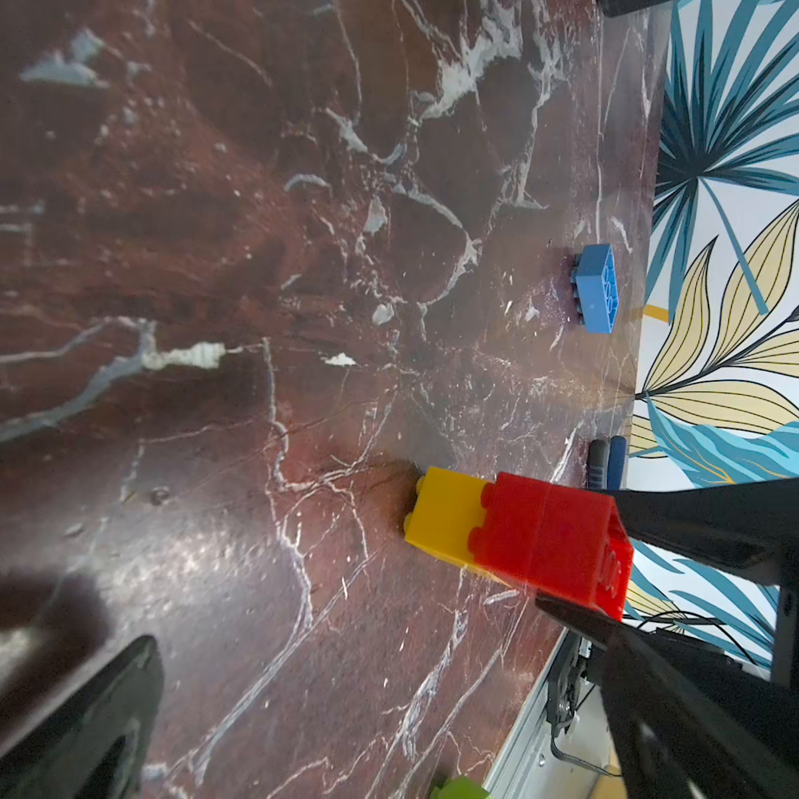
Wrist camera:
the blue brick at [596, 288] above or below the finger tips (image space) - Above
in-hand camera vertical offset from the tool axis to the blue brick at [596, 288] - 3mm up
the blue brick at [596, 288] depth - 345mm
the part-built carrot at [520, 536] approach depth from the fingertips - 51mm
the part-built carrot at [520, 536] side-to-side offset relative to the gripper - 45mm right
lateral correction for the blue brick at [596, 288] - Right
